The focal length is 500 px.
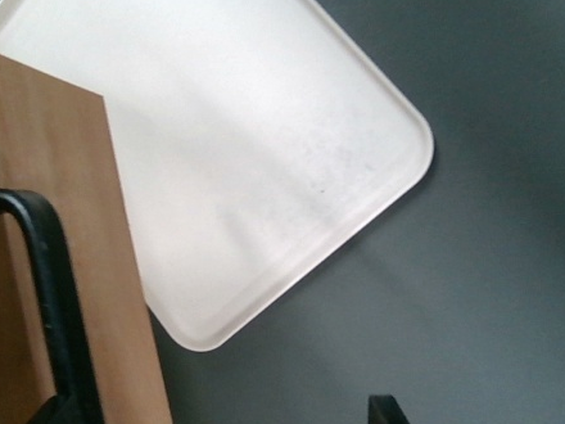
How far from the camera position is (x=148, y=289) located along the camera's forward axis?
17.13 inches

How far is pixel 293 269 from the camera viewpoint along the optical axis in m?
0.40

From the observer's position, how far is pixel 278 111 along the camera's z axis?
0.40 meters

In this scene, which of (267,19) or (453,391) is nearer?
(453,391)

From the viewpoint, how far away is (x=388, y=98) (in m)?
0.38

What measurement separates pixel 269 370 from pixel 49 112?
0.910 ft

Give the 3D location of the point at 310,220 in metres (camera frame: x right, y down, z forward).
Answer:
(0.021, 0.007, 0.396)

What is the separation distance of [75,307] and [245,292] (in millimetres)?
254

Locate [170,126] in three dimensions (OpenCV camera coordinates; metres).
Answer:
(-0.097, -0.073, 0.425)

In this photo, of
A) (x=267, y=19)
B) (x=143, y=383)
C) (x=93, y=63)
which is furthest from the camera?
(x=93, y=63)

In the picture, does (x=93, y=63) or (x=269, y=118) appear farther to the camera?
(x=93, y=63)

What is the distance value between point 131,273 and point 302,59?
0.23 metres

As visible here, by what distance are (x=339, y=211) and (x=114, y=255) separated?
0.20 meters

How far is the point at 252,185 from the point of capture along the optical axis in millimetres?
408

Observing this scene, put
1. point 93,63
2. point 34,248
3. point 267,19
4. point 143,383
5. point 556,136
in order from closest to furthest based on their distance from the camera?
point 34,248, point 143,383, point 556,136, point 267,19, point 93,63

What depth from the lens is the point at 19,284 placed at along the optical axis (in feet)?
0.58

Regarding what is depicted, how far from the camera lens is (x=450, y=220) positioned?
1.213 feet

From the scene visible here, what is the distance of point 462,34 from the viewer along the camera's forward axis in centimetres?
36.5

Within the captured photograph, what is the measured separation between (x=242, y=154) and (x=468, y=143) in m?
0.17

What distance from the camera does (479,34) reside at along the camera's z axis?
0.36 m

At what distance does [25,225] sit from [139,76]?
0.30m

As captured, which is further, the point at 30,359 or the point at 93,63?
the point at 93,63

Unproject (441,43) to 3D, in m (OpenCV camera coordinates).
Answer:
(0.113, -0.121, 0.368)
